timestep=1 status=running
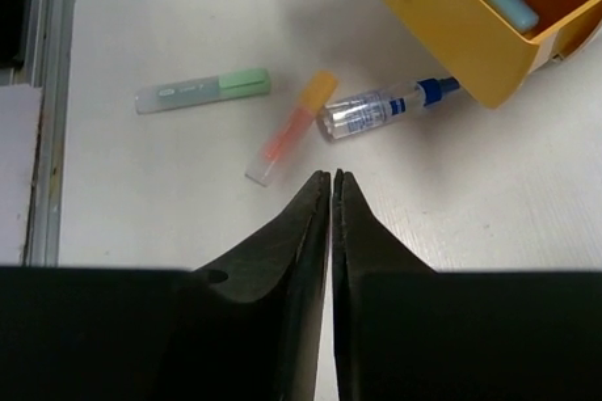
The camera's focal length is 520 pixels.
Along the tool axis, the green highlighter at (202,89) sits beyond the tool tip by 0.234 m.
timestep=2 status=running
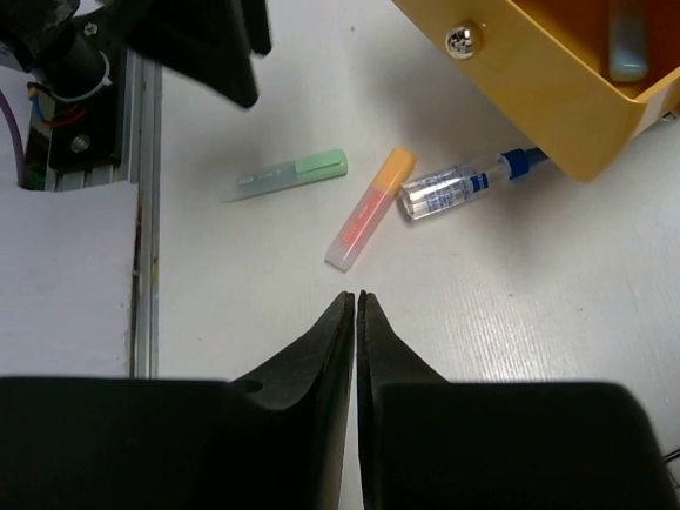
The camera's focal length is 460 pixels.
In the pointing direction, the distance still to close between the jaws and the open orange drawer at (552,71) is 0.151 m.
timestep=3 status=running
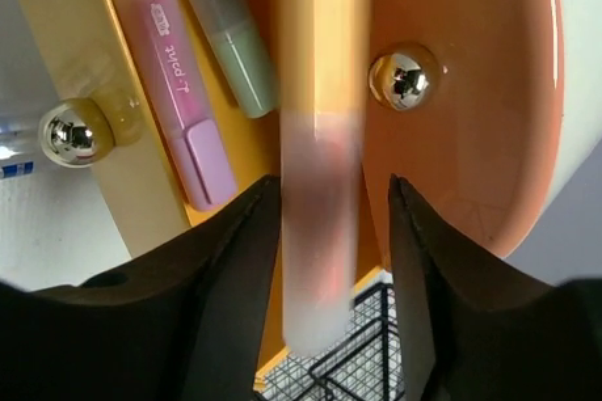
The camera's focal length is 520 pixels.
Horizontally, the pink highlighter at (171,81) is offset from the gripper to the left.
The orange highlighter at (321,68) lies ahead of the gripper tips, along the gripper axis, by 0.016 m.
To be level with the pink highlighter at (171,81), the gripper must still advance 0.064 m.
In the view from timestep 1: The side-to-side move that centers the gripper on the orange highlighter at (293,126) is 0.048 m to the left.
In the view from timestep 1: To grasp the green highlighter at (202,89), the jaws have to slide left.
